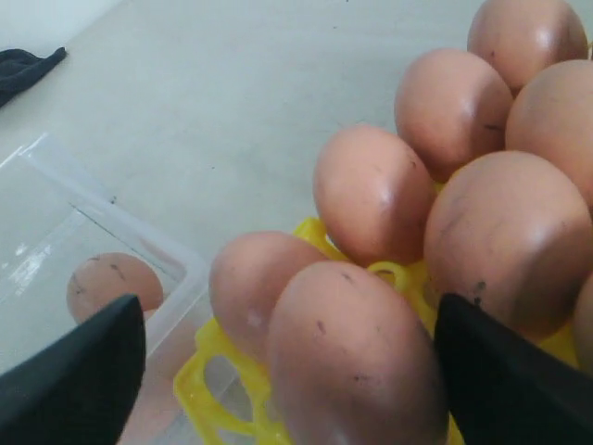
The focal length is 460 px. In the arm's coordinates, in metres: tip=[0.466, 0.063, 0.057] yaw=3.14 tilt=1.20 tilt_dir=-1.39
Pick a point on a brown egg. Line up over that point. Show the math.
Brown egg: pixel (357, 357)
Where the gripper would land: (375, 422)
Offset right in the picture ≈ 0.020 m (measured parallel to the ground, though from here the point appears left of the landing spot)
Offset up in the picture ≈ -0.020 m (measured parallel to the ground, though from here the point appears above the landing spot)
Picture right, in the arm's axes = (cos(yaw), sin(yaw)) = (cos(3.14), sin(3.14)) = (-1.000, 0.002)
Picture up, in the arm's axes = (-sin(yaw), cos(yaw)) = (-0.002, -1.000)
Move = offset right × picture right + offset up × picture up = 0.020 × (-1.000, 0.002) + (-0.020) × (-0.002, -1.000) = (-0.020, 0.020) m
Target = tip + move = (0.466, 0.063) + (-0.020, 0.020) = (0.446, 0.083) m
Length of the move = √((-0.020)² + 0.020²) = 0.028 m
Lined up before moving (within 0.02 m)? 0.028 ≥ 0.02, so no
